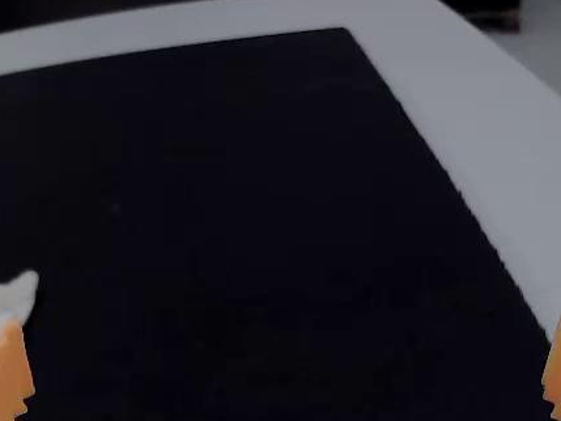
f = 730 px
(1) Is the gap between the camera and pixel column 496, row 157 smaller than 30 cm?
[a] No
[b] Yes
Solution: a
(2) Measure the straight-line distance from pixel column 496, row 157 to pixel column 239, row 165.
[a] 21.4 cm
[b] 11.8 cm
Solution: a
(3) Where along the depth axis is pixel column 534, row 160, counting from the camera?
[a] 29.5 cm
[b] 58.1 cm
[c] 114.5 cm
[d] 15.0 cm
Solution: b
